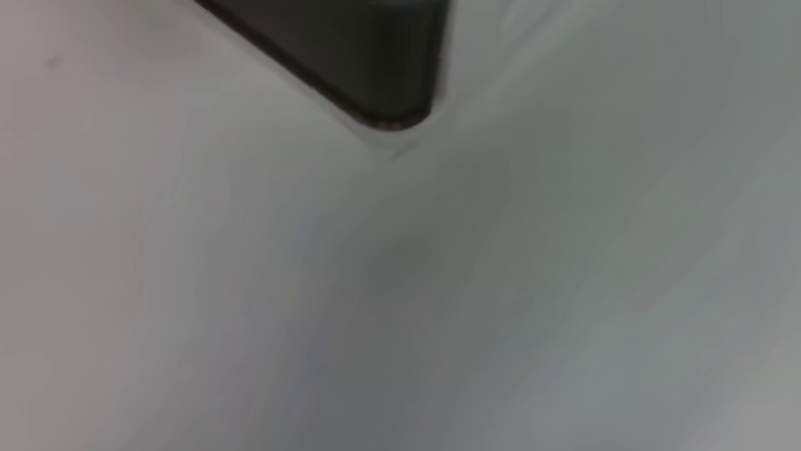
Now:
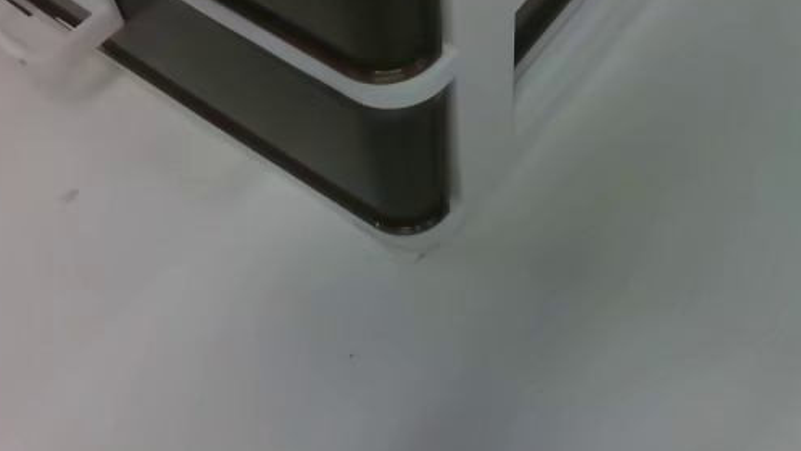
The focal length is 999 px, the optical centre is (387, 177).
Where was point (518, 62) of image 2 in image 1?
out of view
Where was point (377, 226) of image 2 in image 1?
[358, 120]
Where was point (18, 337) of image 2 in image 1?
out of view
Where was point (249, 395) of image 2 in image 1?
[221, 269]
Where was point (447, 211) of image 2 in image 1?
[430, 111]
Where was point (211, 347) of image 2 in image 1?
[187, 221]
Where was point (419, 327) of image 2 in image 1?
[390, 220]
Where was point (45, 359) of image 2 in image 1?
[21, 218]
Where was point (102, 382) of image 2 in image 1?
[77, 244]
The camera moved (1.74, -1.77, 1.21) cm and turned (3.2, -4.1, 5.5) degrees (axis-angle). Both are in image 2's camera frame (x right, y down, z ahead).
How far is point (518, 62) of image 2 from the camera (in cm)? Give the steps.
Match in image 1: out of view, so can't triangulate
Depth by eye ≈ 35.5 cm
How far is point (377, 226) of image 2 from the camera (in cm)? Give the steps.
Match in image 1: (358, 120)
Lens distortion: small
Corrected for the turn = (358, 120) rotated by (-3.2, 4.1, -5.5) degrees = (427, 175)
Parallax in y = 175 - 226 = -51 px
Pixels from centre = 175 - 177 = -2 px
Depth = (focal length * move down - pixels from centre * move ahead) / parallax = (999 * (-1.77) - (-2) * 1.21) / (-51) = (-1768.23 - (-2.42)) / (-51) = -1765.81 / (-51) = 34.6 cm
